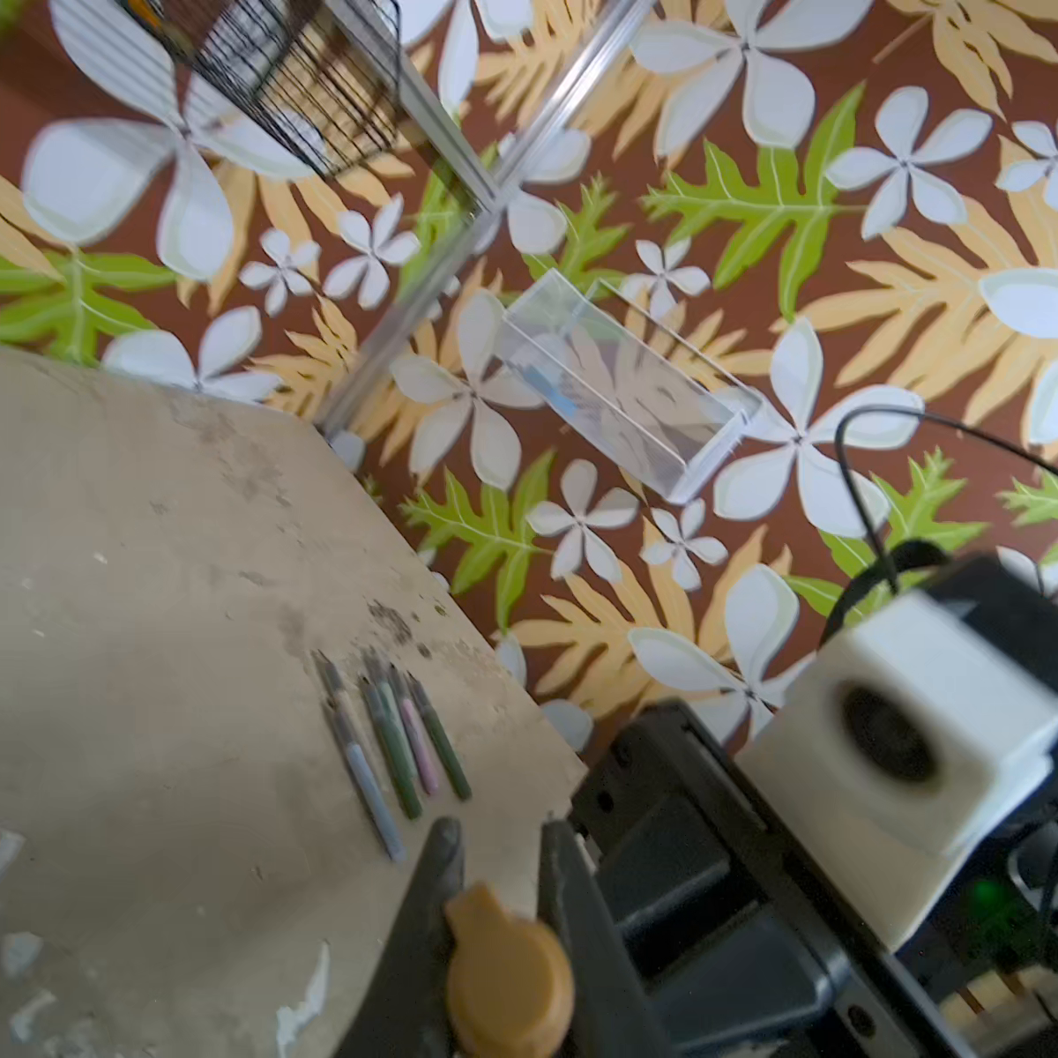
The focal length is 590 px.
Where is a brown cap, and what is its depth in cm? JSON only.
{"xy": [510, 972], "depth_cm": 6.3}
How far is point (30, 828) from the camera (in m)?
0.27
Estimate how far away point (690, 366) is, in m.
0.72
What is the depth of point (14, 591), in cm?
34.7
